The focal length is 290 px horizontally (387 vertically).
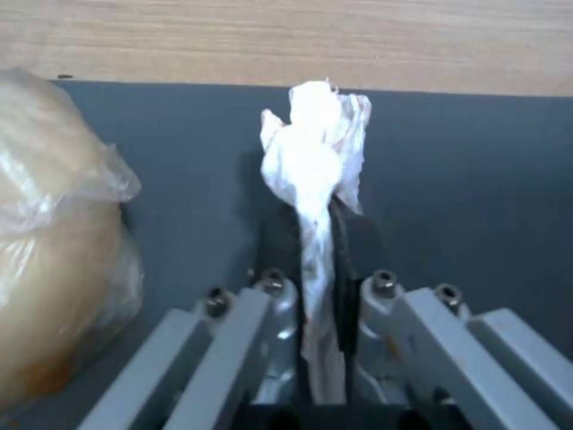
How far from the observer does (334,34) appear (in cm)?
21.6

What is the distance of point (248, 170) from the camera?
0.136 meters

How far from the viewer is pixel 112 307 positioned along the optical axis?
9.0 centimetres

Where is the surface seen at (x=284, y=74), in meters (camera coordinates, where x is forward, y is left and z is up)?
(0.183, 0.001, 0.066)

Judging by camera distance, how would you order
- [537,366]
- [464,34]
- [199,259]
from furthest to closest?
[464,34] > [199,259] > [537,366]

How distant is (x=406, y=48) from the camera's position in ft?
0.726

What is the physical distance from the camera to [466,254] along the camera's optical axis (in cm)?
12.9

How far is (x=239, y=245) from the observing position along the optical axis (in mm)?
116

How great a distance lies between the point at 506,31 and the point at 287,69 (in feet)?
0.721

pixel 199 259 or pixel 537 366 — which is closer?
pixel 537 366

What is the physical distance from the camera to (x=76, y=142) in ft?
0.268

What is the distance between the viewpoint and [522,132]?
18.3 cm

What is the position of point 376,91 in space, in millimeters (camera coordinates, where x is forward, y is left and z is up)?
(182, -57, 58)

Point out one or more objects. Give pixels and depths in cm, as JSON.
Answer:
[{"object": "crumpled white tissue", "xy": [313, 149], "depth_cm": 11.4}]

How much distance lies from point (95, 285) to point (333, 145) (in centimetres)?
9.1

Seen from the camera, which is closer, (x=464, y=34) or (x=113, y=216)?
(x=113, y=216)

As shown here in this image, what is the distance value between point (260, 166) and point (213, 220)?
0.031 meters

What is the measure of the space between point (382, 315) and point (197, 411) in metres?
0.051
